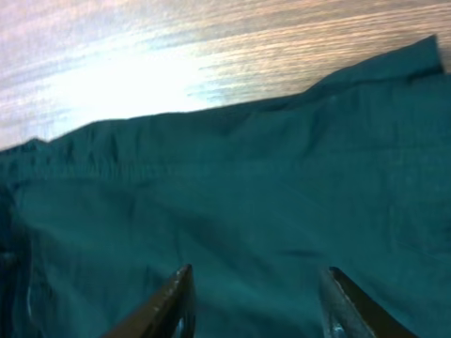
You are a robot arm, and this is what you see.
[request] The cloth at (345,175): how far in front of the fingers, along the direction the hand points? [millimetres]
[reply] 137 mm.
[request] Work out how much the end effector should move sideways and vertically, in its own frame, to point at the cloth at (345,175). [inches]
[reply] Right 2.4 in, down 1.2 in.
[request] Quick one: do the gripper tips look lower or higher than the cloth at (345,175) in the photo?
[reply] Lower.
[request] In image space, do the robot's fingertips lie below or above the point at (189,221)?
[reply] Below.
